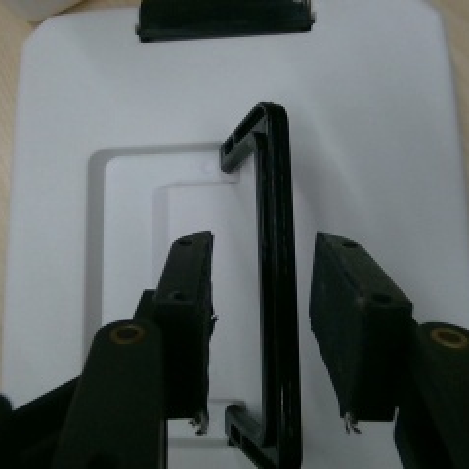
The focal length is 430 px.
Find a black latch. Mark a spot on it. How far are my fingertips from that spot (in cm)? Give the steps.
Where the fingertips would meet: pixel (253, 259), depth ≈ 11.2 cm
Black latch: pixel (176, 20), depth ≈ 17.0 cm
Ahead = object depth - fingertip depth = 17.0 - 11.2 = 5.8 cm
Right of the fingertips ≈ -2.6 cm
Down from the fingertips ≈ -9.2 cm
Distance = sqrt(ahead^2 + right^2 + down^2) = sqrt(5.8^2 + (-2.6)^2 + (-9.2)^2) = 11.2 cm
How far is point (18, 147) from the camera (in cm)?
17.1
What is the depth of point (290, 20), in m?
0.166
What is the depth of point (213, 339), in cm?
15.7
